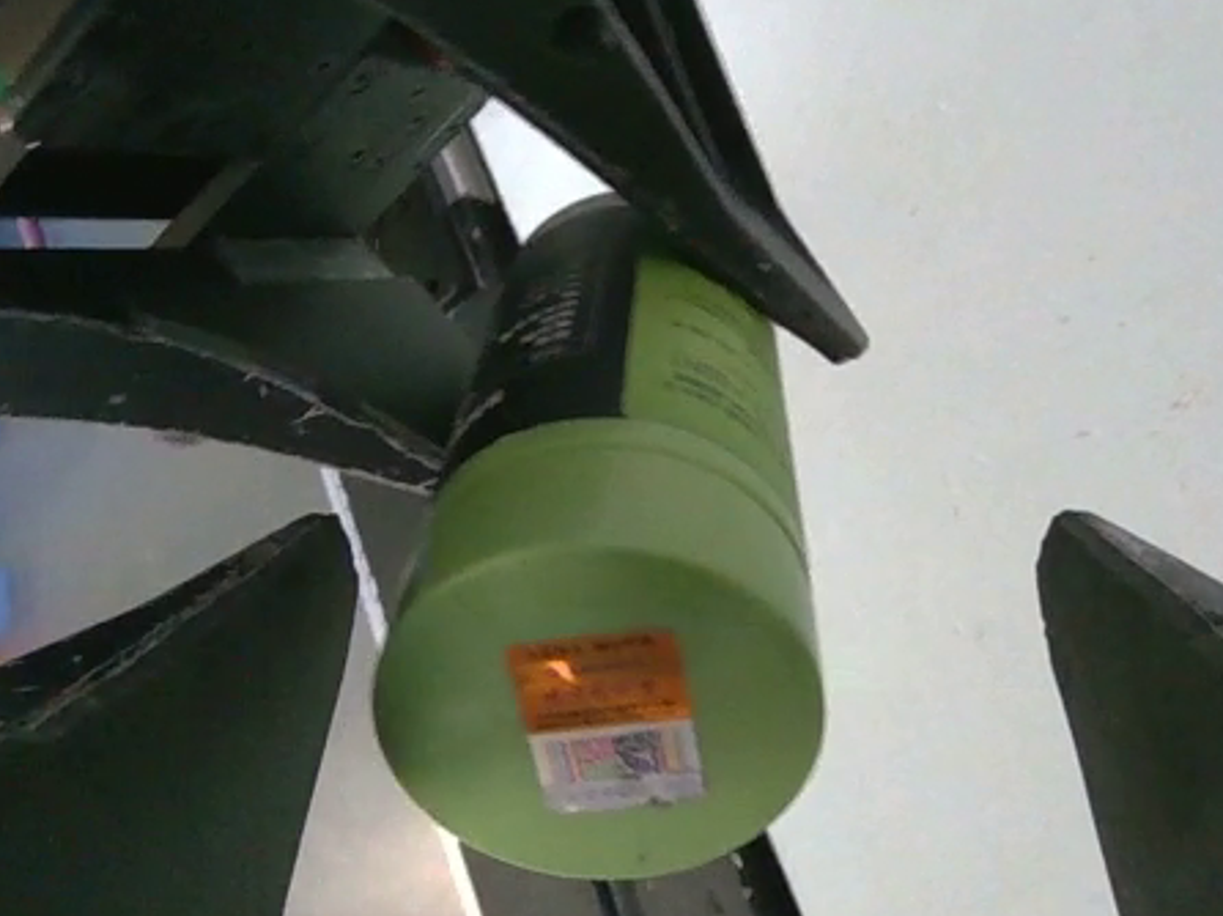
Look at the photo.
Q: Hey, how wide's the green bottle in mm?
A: 45 mm.
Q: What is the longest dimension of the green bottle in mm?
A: 83 mm.
